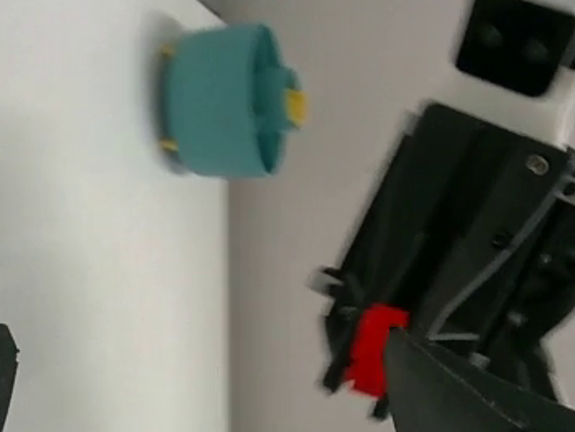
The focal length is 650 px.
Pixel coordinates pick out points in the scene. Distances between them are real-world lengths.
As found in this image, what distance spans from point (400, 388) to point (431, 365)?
2.1 cm

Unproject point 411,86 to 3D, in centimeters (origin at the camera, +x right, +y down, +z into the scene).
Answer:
(15.1, -15.9, 82.9)

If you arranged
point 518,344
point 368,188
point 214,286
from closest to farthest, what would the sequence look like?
point 518,344 → point 214,286 → point 368,188

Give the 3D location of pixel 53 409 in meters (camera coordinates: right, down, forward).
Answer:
(-0.163, 0.135, 0.427)

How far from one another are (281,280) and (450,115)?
2.078ft

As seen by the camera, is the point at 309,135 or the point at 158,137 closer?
the point at 158,137

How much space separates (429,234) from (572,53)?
85 mm

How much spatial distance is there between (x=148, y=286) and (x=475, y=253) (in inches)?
16.09

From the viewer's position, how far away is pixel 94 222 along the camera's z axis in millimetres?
491

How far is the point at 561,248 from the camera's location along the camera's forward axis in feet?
1.072

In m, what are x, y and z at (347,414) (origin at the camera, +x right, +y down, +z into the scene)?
(0.079, 0.267, 0.858)

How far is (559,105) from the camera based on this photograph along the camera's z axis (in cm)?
26.2

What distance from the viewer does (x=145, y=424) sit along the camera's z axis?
0.572m

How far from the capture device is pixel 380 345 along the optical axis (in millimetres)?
200

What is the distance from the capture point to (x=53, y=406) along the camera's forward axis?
0.427 meters

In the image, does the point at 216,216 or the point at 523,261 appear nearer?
the point at 523,261

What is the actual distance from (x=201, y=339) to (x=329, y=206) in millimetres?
253

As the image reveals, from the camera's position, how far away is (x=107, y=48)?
20.33 inches

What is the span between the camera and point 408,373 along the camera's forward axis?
13.2 centimetres

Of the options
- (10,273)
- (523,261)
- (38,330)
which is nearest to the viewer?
(523,261)

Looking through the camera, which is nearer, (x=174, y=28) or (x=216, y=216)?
(x=174, y=28)

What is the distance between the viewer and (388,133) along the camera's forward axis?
2.746ft

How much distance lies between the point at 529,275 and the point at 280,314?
2.063 ft
